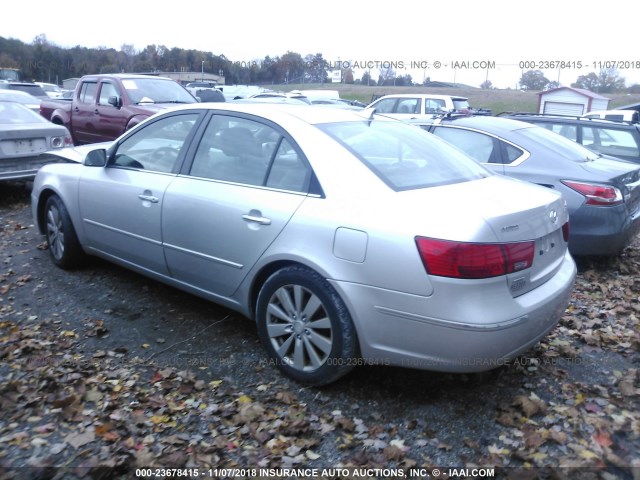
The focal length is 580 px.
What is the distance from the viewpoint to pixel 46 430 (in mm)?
3064

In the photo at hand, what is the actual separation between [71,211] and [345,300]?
3181mm

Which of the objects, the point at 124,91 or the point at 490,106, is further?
the point at 490,106

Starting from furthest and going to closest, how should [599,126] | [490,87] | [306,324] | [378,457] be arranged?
[490,87] > [599,126] > [306,324] > [378,457]

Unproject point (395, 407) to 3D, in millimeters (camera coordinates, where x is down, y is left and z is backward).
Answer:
(966, -435, -3332)

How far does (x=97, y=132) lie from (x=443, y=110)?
27.9 ft

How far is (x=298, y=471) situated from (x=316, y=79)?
4243 centimetres

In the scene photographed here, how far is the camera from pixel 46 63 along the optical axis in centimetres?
4547

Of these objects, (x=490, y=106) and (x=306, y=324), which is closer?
(x=306, y=324)

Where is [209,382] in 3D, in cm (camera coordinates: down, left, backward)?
(89, 69, -359)

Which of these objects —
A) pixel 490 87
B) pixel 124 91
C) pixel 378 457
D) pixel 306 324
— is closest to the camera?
pixel 378 457

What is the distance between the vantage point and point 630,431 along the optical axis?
3.10 m

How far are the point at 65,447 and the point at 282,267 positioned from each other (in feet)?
4.93

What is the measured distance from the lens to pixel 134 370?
146 inches

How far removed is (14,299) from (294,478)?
130 inches

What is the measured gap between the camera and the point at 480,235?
9.50 ft

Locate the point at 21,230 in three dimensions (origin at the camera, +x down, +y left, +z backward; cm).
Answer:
(-12, 364, -704)

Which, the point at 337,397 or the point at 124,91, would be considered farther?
the point at 124,91

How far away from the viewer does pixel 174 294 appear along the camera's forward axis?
4.93m

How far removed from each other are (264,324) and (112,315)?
1.56m

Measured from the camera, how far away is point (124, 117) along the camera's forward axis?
10328 mm

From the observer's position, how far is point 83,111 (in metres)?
11.5

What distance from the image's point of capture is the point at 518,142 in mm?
5914
